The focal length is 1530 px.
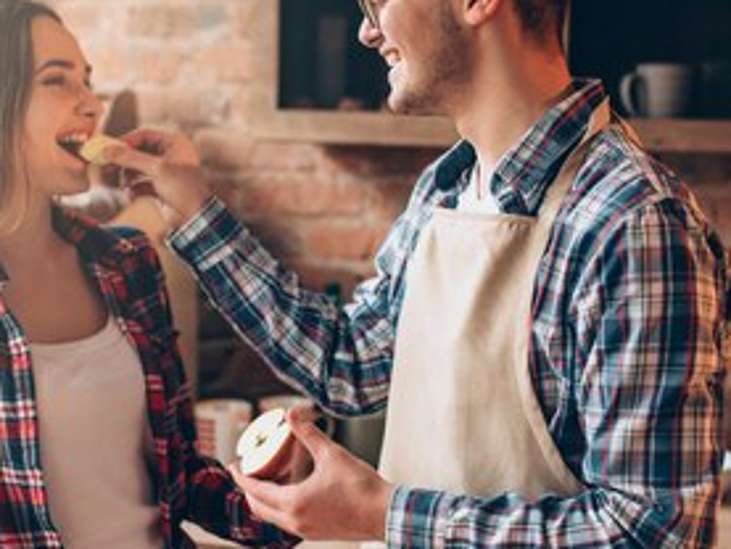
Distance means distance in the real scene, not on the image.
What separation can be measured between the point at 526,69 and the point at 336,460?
511 millimetres

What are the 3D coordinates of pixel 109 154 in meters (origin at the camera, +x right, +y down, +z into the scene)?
(-0.34, -0.16, 2.01)

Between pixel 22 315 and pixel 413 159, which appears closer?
pixel 22 315

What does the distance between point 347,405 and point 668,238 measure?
0.60 metres

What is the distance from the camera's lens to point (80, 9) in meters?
3.43

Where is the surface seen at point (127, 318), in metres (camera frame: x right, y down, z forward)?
(-0.31, 0.06, 1.99)

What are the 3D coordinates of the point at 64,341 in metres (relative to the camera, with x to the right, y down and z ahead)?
(-0.38, 0.09, 1.93)

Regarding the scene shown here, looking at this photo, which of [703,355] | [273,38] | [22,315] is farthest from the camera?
[273,38]

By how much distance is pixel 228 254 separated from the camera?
2.05 m

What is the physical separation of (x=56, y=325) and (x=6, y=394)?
0.53ft

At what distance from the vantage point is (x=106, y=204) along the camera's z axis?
9.51ft

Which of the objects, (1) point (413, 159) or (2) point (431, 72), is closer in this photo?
(2) point (431, 72)

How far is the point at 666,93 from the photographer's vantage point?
284 cm

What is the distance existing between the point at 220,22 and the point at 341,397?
1.56 meters

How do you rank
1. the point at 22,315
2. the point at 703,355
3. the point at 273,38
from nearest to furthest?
1. the point at 703,355
2. the point at 22,315
3. the point at 273,38

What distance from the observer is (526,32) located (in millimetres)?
1759

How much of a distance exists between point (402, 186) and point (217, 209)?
127 centimetres

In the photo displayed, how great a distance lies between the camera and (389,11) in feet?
5.82

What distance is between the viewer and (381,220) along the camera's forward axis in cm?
330

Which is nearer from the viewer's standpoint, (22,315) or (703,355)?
(703,355)

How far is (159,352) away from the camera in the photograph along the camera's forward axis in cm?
201

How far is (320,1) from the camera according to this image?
3.19 m

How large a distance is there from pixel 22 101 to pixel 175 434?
470 mm
